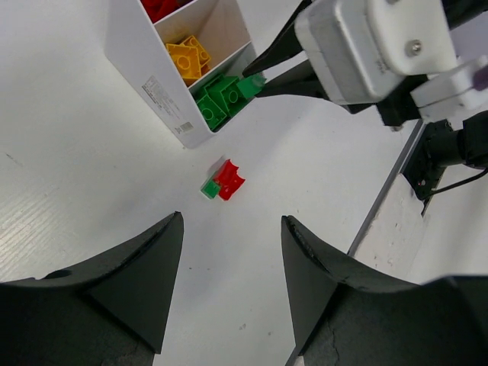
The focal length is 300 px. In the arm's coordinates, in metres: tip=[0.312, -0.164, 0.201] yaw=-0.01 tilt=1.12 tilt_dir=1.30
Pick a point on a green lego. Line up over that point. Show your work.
Green lego: pixel (249, 85)
Spot straight below the gripper: (154, 227)
Error right in the image ≈ 0.055 m
Error up in the image ≈ 0.125 m
Image right, in the arm's axes = (cos(yaw), sin(yaw)) = (cos(-0.01), sin(-0.01)) = (1.000, -0.010)
Image up, in the arm's axes = (-sin(yaw), cos(yaw)) = (0.010, 1.000)
Move = error right × image right + error up × image up = 0.055 × (1.000, -0.010) + 0.125 × (0.010, 1.000) = (0.056, 0.124) m
New position = tip + move = (0.312, -0.164) + (0.056, 0.124) = (0.368, -0.040) m
Distance to move = √(0.056² + 0.124²) = 0.136 m
Lined up before moving (within 0.02 m)? 0.136 ≥ 0.02, so no
